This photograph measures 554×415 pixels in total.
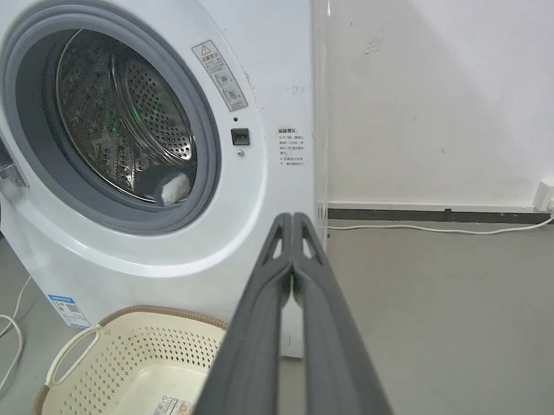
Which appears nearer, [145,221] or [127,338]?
[145,221]

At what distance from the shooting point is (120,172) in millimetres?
597

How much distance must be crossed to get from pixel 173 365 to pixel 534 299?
85.0cm

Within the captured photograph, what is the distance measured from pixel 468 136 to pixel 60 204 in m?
0.982

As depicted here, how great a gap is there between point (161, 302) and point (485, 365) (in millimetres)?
653

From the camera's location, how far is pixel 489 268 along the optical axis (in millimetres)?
743

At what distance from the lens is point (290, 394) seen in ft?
1.730

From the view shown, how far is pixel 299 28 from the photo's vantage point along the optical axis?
0.270 meters

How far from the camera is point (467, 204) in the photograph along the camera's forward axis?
873mm

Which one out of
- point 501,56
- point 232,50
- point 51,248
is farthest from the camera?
point 501,56

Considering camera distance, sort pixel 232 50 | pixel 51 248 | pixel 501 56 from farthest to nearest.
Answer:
1. pixel 501 56
2. pixel 51 248
3. pixel 232 50

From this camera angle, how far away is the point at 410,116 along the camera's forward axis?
2.556ft

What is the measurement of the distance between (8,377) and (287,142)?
0.822 meters

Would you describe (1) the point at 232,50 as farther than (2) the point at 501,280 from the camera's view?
No

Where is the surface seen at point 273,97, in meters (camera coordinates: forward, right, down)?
(0.309, -0.004, -0.121)

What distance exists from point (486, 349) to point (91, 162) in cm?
88.4

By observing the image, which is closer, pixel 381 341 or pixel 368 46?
pixel 381 341

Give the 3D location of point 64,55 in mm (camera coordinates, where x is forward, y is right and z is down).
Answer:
(443, -339, -243)

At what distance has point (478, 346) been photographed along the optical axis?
1.879 ft

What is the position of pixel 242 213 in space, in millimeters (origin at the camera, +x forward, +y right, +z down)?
(420, -52, 9)

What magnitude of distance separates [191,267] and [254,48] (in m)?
0.358

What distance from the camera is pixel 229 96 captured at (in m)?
0.337

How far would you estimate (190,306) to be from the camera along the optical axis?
53.7 centimetres
